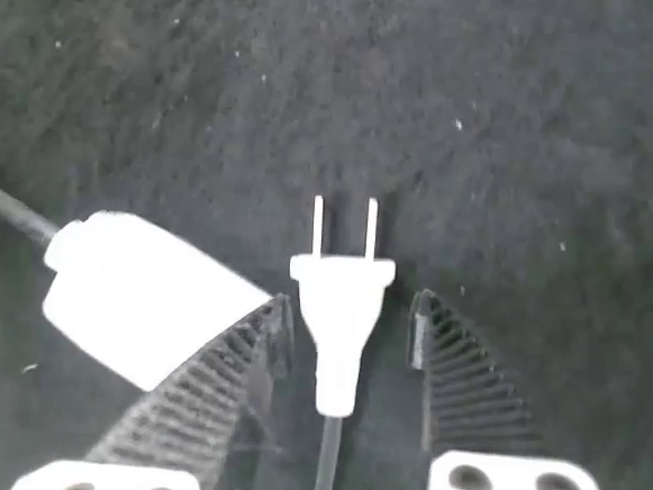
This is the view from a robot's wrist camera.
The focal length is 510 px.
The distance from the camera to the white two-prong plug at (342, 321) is 4.6 inches.
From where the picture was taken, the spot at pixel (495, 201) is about 4.9 inches away.
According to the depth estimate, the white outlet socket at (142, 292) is 5.0 inches from the camera.
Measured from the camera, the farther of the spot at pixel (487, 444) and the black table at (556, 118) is the black table at (556, 118).
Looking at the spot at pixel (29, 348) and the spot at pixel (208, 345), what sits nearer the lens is the spot at pixel (208, 345).
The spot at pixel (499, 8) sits 4.6 inches from the camera.
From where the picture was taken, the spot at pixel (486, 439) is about 3.4 inches away.
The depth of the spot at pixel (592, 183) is 4.7 inches.
